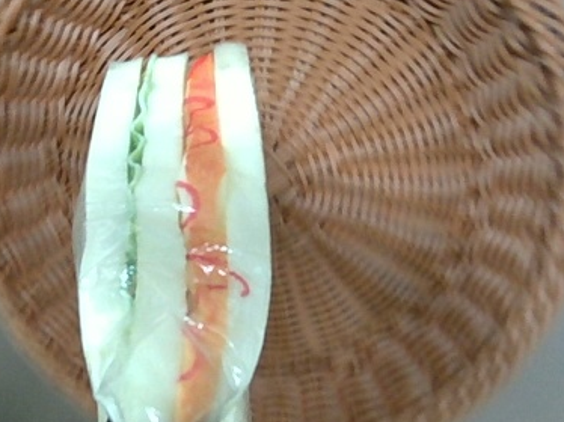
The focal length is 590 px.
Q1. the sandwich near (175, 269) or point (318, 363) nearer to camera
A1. The sandwich near (175, 269) is nearer the lens.

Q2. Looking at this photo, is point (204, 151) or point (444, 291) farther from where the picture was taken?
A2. It's point (444, 291).

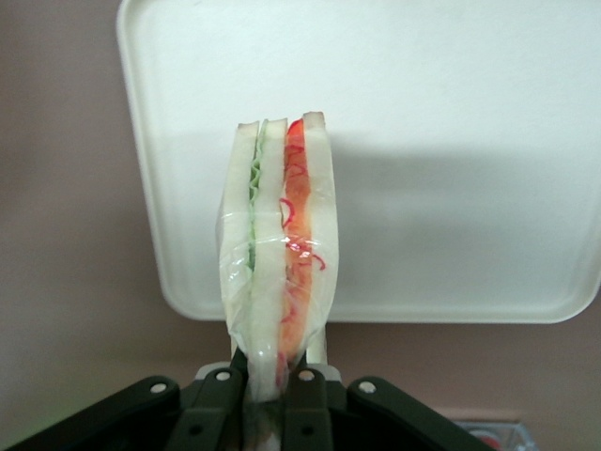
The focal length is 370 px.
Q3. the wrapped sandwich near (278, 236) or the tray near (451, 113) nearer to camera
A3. The wrapped sandwich is nearer the lens.

